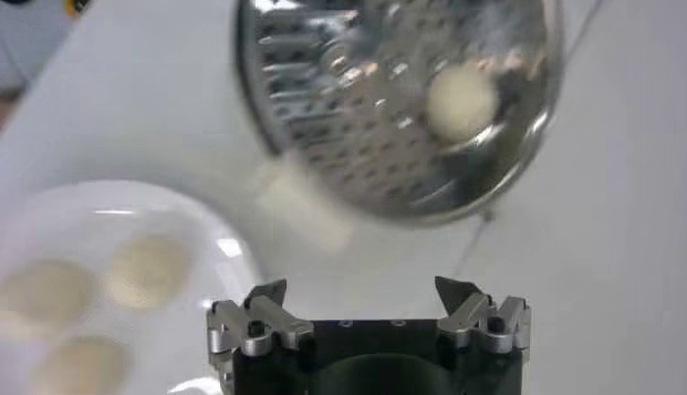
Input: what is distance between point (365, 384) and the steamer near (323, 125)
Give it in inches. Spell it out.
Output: ten inches
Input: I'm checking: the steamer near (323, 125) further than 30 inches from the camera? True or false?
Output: false
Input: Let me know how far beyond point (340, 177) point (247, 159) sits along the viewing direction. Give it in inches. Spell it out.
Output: four inches
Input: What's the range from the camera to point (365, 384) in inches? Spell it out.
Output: five inches
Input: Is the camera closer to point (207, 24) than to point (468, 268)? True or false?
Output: true
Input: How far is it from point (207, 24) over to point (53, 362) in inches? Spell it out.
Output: sixteen inches
